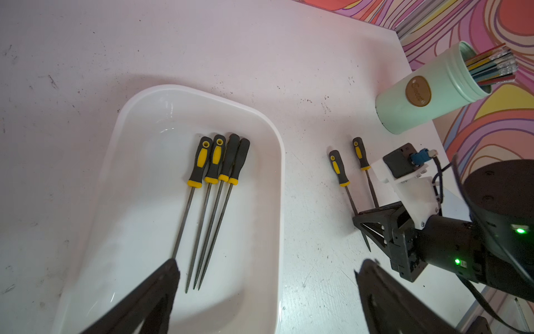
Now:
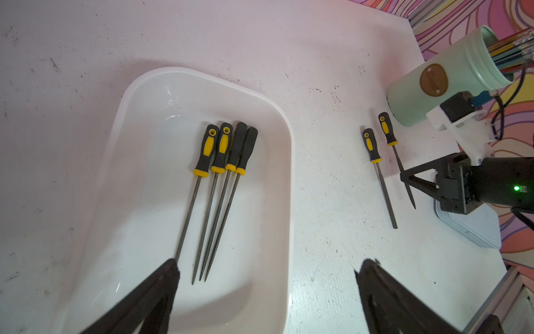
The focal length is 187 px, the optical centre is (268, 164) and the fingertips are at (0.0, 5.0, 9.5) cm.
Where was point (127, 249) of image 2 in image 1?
[122, 259]
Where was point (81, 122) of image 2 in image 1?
[78, 136]
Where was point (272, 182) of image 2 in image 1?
[263, 191]
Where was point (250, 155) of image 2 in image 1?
[242, 165]
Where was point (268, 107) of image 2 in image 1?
[259, 120]
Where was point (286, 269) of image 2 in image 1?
[276, 276]
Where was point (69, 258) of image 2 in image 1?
[65, 270]
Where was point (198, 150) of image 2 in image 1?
[191, 161]
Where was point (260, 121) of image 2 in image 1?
[252, 132]
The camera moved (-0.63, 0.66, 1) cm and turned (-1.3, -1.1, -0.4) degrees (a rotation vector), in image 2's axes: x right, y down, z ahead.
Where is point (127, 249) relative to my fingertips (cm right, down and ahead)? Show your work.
Same point in image 1: (122, 259)
Lens distortion: small
Corrected for the turn = (122, 259) rotated by (1.3, 1.1, 0.4) degrees = (129, 251)
Parallax in x = 129 − 127 = 2 px, too small to triangulate
Estimated depth ≈ 18.3 cm
Right of the camera ≈ -13.8 cm
Down from the camera ≈ 7.8 cm
From the fingertips = (right, down, depth) − fingertips = (-13.8, 7.8, 18.3) − (0.0, 5.0, 9.5) = (-13.8, 2.8, 8.8) cm
Is that point where the fingertips would close? no
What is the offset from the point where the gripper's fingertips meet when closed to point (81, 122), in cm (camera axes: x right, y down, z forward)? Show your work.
Same point in image 1: (78, 136)
Lens distortion: small
Corrected for the turn = (78, 136) rotated by (1.3, 1.1, 0.4) degrees = (85, 131)
Parallax in y = 131 − 122 = 9 px, too small to triangulate
Estimated depth ≈ 19.1 cm
Right of the camera ≈ -19.1 cm
Down from the camera ≈ -4.0 cm
From the fingertips = (right, down, depth) − fingertips = (-19.1, -4.0, 19.1) − (0.0, 5.0, 9.5) = (-19.1, -9.0, 9.6) cm
Is that point where the fingertips would close? no
